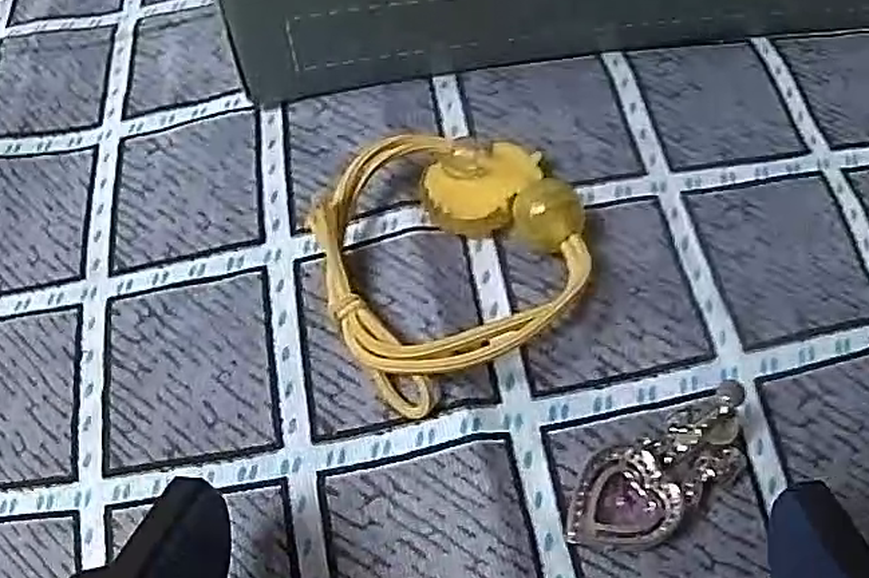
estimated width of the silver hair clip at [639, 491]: 1.5 cm
